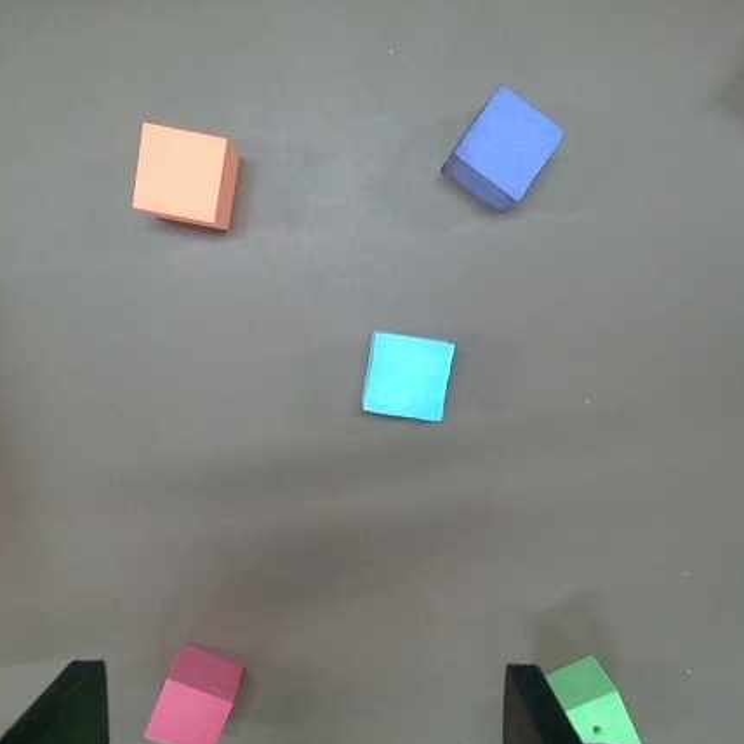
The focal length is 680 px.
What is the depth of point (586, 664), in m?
0.608
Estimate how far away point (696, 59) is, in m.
0.527
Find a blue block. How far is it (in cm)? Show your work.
Position in the image: (510, 139)
Endpoints: (473, 194), (534, 107)
Size in pixels = sqrt((534 - 473)^2 + (194 - 107)^2) = 106 px
Actual size: about 7.3 cm
Distance = focal length * actual size / size in pixels = 680 * 7.3 / 106 = 46.8 cm
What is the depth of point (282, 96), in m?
0.526
